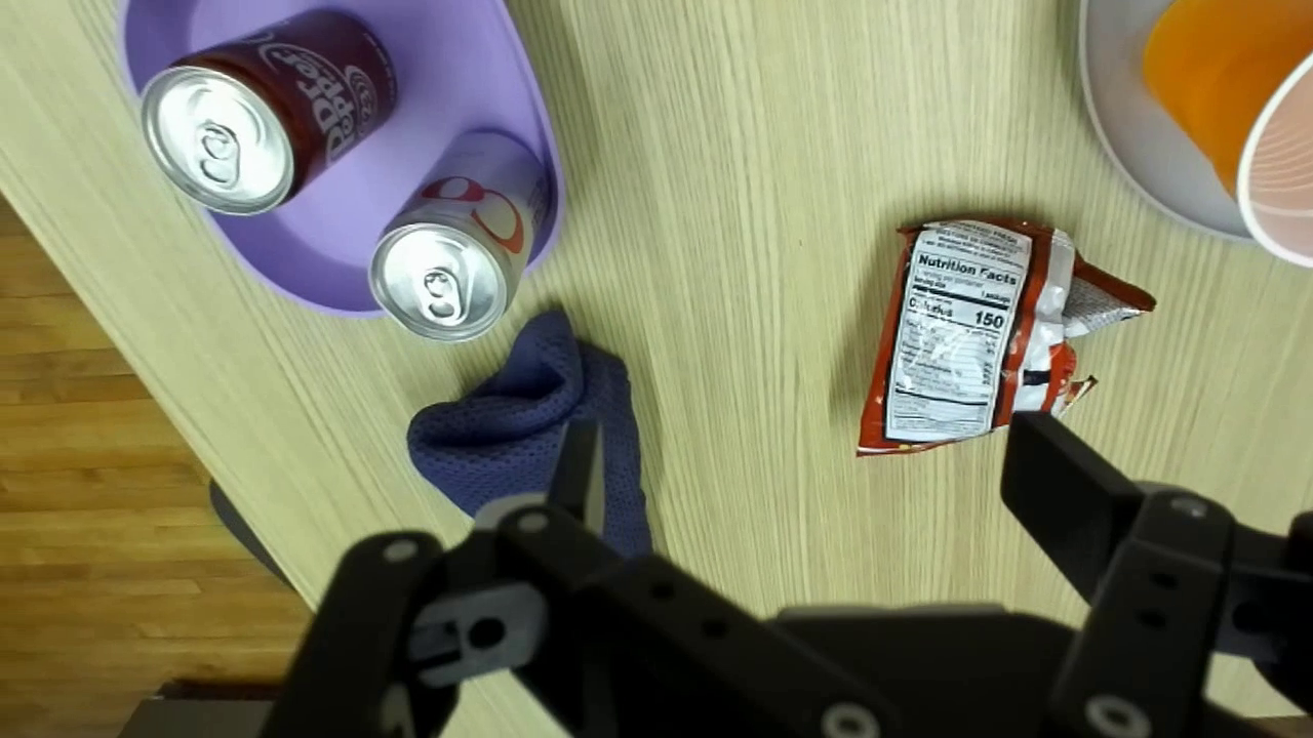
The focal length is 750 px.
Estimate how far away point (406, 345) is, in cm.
44.7
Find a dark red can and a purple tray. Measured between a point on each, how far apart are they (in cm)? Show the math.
Dark red can: pixel (276, 107), depth ≈ 26.3 cm
Purple tray: pixel (462, 83), depth ≈ 35.4 cm
Difference in the image plane ≈ 5.9 cm
Depth difference = 35.4 − 26.3 = 9.1 cm
Distance = √(difference in the image plane² + depth difference²) = √(5.9² + 9.1²) = 10.8 cm
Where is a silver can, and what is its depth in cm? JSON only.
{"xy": [456, 252], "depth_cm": 28.9}
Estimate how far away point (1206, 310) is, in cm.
39.1
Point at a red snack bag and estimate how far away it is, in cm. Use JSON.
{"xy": [954, 339], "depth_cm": 35.9}
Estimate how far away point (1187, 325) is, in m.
0.397
